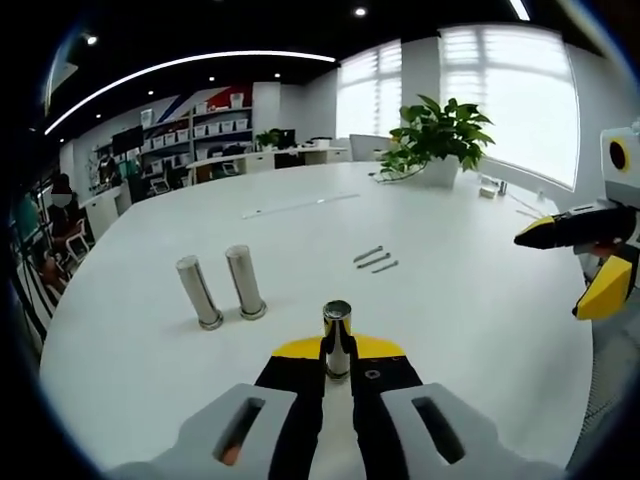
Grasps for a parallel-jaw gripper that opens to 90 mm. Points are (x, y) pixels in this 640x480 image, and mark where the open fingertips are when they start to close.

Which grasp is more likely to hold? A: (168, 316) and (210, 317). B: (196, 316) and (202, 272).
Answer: B

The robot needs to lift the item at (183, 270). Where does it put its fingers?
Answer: [[177, 302], [219, 283]]

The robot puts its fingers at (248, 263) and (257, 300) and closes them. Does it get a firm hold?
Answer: Yes

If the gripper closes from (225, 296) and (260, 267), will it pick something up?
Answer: Yes

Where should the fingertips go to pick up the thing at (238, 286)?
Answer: [[221, 287], [268, 276]]

